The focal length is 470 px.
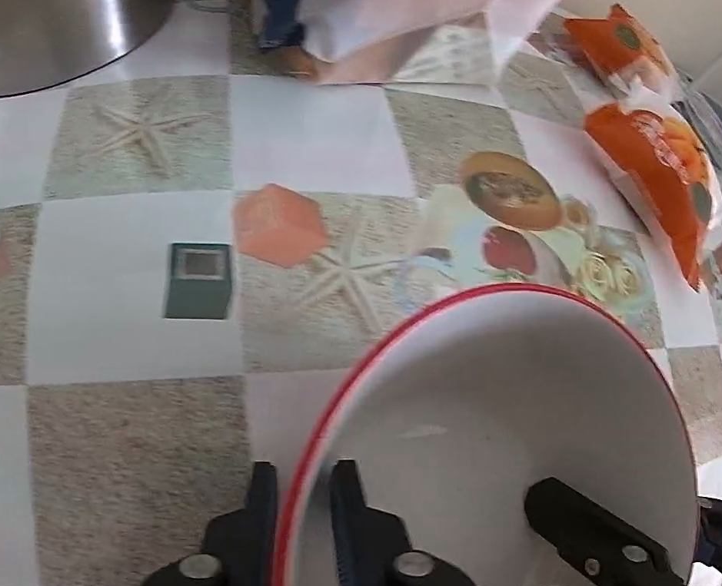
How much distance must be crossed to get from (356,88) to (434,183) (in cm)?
5.4

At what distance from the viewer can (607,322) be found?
0.358 ft

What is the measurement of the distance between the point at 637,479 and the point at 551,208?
0.125 m

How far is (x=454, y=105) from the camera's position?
20.6cm

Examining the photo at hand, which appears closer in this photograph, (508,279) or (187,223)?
(187,223)

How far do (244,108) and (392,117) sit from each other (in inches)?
2.40

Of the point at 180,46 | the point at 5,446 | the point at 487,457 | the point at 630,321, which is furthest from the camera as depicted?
the point at 630,321

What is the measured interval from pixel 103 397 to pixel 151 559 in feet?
0.159

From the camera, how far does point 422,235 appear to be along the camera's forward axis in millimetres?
170

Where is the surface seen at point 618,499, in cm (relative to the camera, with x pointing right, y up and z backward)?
(8.1, -5.9, -11.9)

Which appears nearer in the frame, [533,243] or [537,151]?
[533,243]

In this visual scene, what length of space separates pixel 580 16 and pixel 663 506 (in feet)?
1.215

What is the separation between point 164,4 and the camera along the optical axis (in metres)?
0.171

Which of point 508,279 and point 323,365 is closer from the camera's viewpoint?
point 323,365

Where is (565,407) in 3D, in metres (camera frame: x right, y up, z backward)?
(0.063, -0.032, -0.130)

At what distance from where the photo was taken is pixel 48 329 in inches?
4.64

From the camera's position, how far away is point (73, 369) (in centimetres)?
11.7

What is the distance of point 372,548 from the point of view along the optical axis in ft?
0.264

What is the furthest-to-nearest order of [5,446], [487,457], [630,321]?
[630,321], [487,457], [5,446]

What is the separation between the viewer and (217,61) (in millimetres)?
176

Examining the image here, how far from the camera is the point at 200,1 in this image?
0.624 feet

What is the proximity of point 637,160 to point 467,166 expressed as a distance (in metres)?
0.098

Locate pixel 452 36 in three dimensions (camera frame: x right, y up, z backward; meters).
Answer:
(0.038, 0.101, -0.163)
